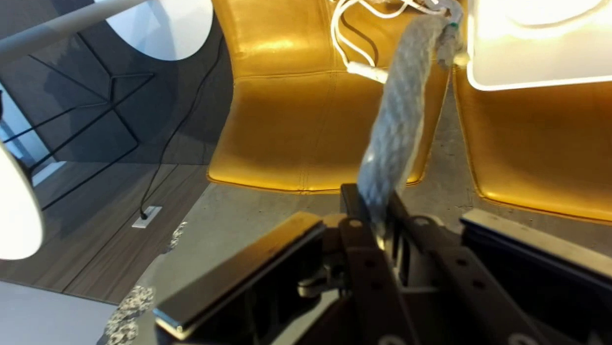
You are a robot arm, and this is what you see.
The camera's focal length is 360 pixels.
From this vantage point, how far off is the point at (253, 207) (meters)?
0.698 m
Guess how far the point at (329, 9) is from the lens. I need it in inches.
25.1 in
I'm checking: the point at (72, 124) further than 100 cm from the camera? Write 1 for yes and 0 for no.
1
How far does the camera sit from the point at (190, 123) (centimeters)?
190.1 cm
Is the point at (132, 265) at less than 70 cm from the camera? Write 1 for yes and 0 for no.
0
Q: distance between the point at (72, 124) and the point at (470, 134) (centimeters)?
236.8 cm
